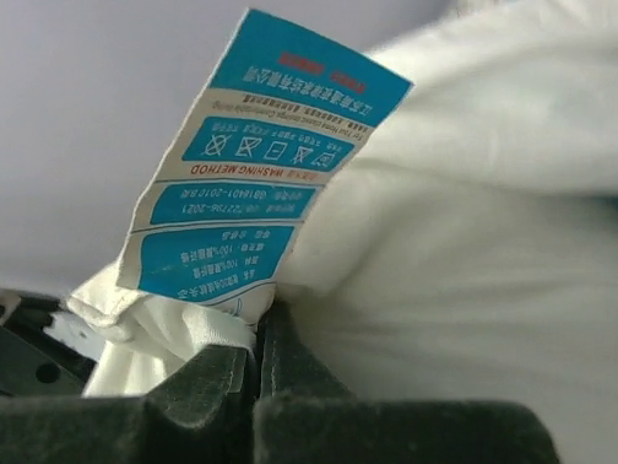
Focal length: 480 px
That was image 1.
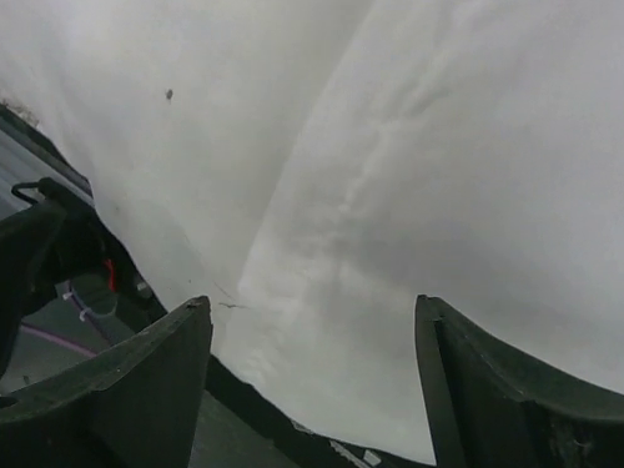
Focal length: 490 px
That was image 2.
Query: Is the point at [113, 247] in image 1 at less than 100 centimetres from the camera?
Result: yep
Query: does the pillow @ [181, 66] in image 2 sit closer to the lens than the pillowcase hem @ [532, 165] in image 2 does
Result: nope
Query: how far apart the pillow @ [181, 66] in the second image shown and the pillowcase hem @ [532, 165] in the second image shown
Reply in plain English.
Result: Measured in 3D, the distance from the pillow @ [181, 66] in the second image shown to the pillowcase hem @ [532, 165] in the second image shown is 14.3 centimetres.
